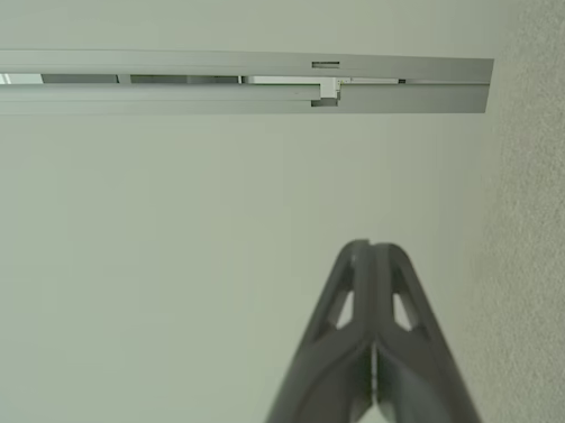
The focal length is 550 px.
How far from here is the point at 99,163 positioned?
0.69 m

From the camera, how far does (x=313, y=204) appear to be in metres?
0.73

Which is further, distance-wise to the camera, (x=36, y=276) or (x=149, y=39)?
(x=36, y=276)

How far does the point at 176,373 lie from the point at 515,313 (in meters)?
0.64

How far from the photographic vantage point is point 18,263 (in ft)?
2.50

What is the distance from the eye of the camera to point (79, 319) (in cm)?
80.9

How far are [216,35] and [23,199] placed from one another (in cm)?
31.3

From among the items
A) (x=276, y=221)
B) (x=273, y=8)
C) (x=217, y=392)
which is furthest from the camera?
(x=217, y=392)

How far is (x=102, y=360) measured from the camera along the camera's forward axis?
33.51 inches

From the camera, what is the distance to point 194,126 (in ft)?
2.19

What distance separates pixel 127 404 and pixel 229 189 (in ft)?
1.36

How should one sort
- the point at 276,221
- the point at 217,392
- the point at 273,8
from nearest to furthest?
the point at 273,8 < the point at 276,221 < the point at 217,392

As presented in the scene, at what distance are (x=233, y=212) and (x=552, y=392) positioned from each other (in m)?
0.51

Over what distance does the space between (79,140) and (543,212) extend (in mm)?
549

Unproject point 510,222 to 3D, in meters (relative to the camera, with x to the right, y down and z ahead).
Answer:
(0.144, 0.007, 0.334)

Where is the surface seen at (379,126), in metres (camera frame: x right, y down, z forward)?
(0.120, -0.104, 0.666)

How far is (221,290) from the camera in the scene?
0.78 meters

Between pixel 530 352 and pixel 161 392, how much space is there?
2.278 ft

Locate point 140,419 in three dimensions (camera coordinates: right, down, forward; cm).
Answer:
(-22.0, 33.0, 91.2)

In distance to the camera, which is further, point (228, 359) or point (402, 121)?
point (228, 359)

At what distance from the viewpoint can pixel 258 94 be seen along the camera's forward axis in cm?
65.6

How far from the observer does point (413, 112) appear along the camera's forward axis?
25.88 inches
